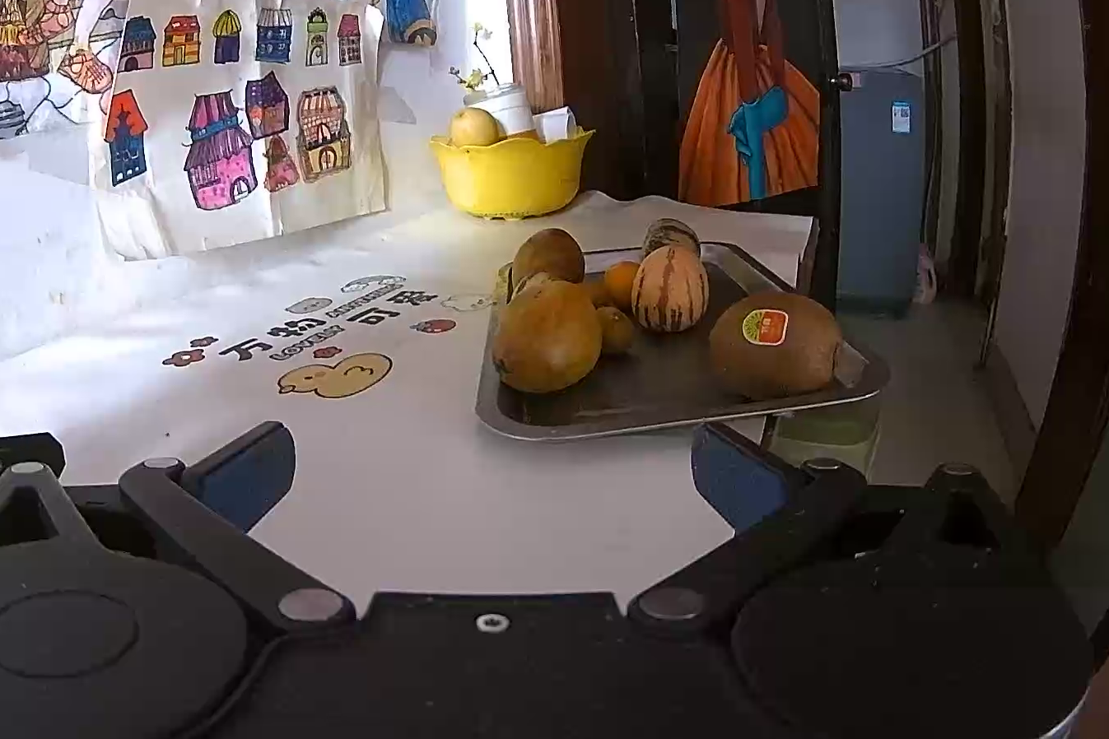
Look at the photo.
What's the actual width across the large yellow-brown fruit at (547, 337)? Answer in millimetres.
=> 54mm.
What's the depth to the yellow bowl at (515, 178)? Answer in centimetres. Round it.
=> 71cm.
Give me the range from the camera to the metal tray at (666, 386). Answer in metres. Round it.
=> 0.31m.
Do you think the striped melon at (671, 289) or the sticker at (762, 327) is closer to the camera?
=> The sticker.
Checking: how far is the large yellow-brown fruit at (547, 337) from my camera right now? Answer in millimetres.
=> 295mm.
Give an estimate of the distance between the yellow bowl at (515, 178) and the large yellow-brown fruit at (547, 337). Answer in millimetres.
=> 442mm.
